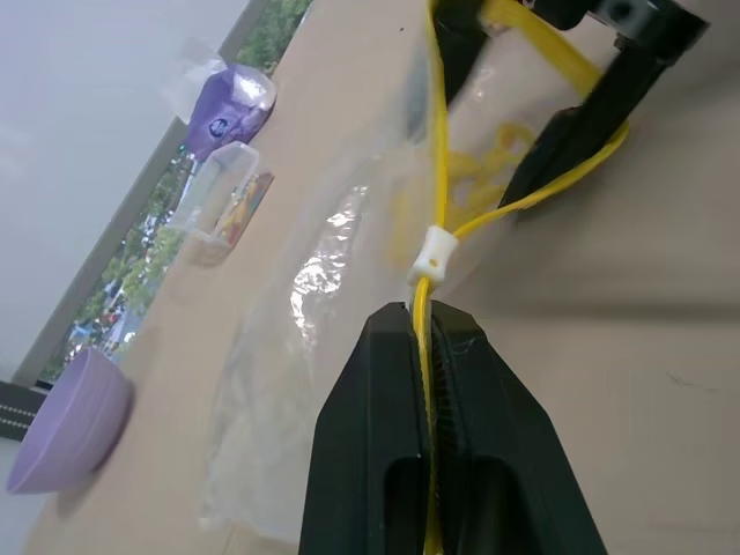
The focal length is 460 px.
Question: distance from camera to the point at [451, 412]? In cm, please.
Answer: 6.4 cm.

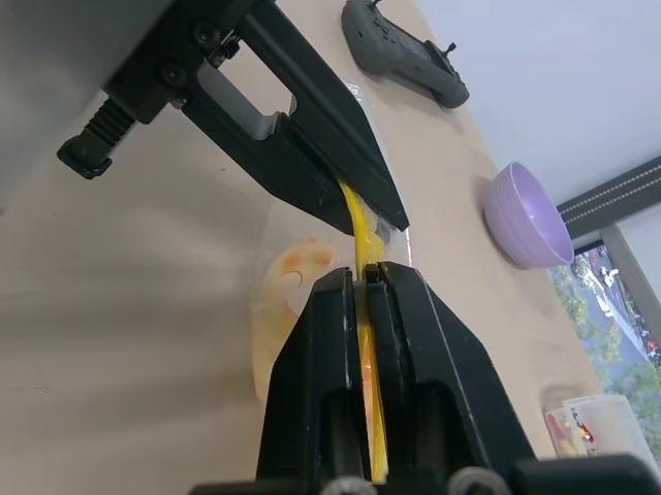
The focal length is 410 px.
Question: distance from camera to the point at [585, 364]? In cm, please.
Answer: 43.4 cm.

